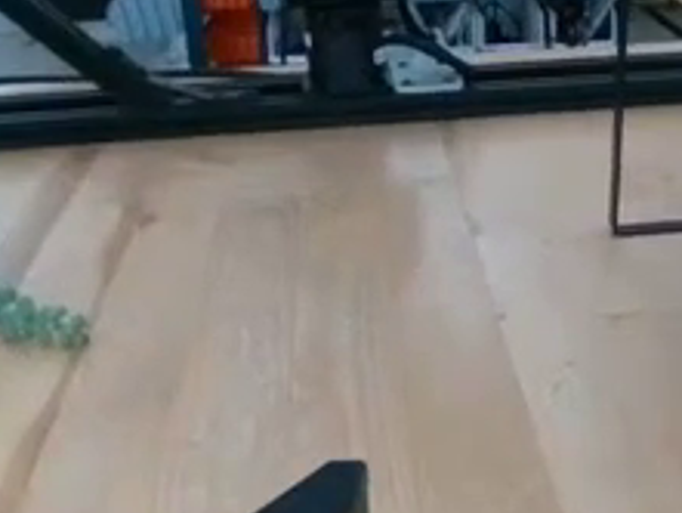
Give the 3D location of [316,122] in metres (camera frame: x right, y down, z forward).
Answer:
(-0.016, -0.096, 0.741)

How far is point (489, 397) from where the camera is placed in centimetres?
39.7

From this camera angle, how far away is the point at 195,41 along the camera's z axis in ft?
10.244

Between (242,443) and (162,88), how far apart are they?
415mm

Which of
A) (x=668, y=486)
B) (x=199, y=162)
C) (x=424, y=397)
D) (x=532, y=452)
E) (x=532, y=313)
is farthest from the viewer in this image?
(x=199, y=162)

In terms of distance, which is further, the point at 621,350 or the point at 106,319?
the point at 106,319

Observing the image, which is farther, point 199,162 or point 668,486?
point 199,162

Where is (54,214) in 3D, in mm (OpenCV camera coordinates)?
(-170, -24, 622)

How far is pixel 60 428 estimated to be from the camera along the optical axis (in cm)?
40.5

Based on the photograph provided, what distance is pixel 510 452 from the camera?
363mm

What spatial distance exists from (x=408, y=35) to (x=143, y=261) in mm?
303

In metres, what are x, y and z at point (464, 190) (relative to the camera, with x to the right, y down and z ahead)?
(0.076, -0.039, 0.608)

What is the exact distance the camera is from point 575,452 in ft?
1.177

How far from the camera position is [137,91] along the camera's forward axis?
740 millimetres

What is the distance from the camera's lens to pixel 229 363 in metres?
0.442

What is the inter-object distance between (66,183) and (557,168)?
0.317 meters

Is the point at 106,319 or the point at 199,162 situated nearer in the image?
the point at 106,319

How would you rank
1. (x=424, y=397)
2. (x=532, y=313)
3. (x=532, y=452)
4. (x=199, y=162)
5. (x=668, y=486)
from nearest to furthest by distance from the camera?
(x=668, y=486) → (x=532, y=452) → (x=424, y=397) → (x=532, y=313) → (x=199, y=162)

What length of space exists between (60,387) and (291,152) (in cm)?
30.0

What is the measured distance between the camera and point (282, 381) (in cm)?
42.2

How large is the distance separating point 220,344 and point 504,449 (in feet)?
0.497

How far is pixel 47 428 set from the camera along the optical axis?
40.6 centimetres

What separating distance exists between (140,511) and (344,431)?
8.2cm
